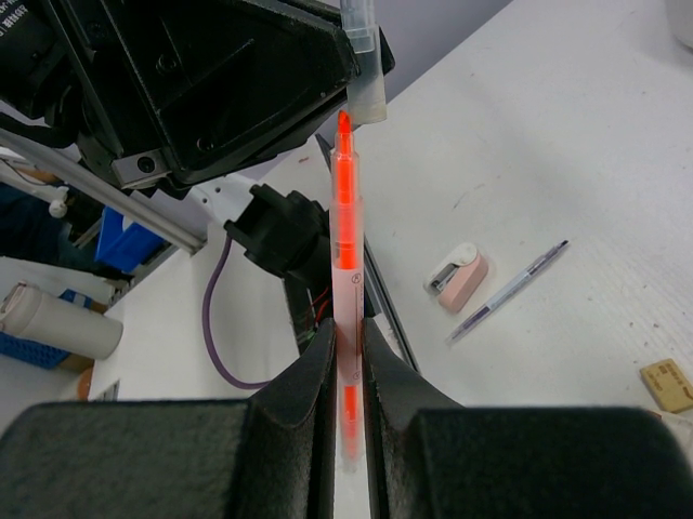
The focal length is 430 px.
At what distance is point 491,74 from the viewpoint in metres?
0.553

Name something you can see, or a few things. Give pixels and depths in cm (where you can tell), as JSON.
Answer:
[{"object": "tan eraser", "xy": [668, 384], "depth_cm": 28.5}, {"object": "orange pen", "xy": [344, 217], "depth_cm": 12.2}, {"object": "thin grey pen", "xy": [509, 292], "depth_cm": 39.3}, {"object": "clear cap", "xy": [365, 76]}]

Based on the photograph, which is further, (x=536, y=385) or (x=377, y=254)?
(x=377, y=254)

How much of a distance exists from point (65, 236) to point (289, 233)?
1.319 meters

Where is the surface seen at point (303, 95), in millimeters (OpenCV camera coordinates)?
(-17, -57, 143)

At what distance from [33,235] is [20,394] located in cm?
119.5

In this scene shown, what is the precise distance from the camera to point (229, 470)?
0.031m

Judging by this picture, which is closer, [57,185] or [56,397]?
[57,185]

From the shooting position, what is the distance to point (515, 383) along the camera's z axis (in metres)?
0.356

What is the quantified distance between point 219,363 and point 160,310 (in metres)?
0.246

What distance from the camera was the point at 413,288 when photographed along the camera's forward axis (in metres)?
0.465

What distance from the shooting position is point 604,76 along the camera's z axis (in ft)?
1.467

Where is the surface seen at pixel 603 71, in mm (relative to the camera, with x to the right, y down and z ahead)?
(265, -208, 449)

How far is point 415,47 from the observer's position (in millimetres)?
660

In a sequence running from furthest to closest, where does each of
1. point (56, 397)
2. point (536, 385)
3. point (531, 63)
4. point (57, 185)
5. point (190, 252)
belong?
point (56, 397)
point (57, 185)
point (190, 252)
point (531, 63)
point (536, 385)

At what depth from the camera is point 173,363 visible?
26.18 inches

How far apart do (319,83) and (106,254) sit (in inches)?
39.97

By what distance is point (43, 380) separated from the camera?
86.35 inches
